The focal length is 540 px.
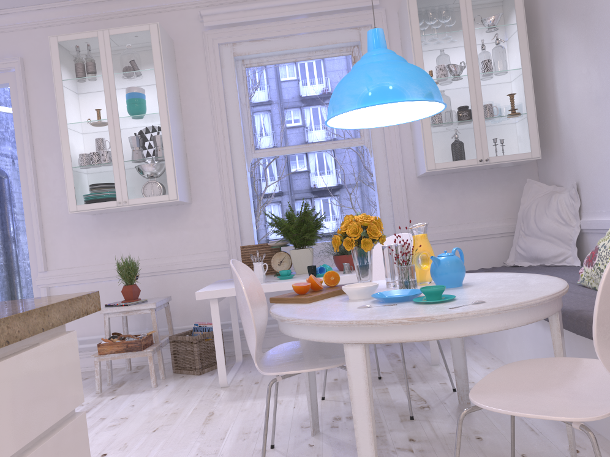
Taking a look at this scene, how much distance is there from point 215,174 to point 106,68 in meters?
1.10

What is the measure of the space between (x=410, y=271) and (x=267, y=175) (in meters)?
5.67

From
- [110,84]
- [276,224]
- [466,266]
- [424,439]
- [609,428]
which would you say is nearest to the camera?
[609,428]

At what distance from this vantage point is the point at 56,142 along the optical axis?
4371 mm

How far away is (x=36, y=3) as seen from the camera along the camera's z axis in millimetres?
4270

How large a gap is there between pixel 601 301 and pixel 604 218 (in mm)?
2472

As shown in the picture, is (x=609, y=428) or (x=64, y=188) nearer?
(x=609, y=428)

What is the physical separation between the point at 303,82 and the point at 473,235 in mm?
1841

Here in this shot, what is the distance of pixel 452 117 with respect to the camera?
3.89 metres

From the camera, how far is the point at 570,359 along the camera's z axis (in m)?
1.63

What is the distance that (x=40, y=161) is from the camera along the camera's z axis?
438 centimetres

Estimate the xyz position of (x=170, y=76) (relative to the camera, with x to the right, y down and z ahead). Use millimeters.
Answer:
(-1019, -1151, 4118)

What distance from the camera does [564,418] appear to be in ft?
3.91

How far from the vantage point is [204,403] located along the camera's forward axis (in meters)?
3.10

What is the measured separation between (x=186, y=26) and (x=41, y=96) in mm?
1300

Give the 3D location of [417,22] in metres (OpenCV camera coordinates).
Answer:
(0.81, -1.48, 3.89)

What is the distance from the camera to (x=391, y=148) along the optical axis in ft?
14.1

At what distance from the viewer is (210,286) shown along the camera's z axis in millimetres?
3637

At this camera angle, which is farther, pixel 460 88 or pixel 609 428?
pixel 460 88

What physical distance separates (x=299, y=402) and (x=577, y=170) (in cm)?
237

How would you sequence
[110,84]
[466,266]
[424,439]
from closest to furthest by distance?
[424,439], [110,84], [466,266]

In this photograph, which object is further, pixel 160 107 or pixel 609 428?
pixel 160 107

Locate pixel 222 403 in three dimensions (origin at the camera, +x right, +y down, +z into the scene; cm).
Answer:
(-47, 99, 306)
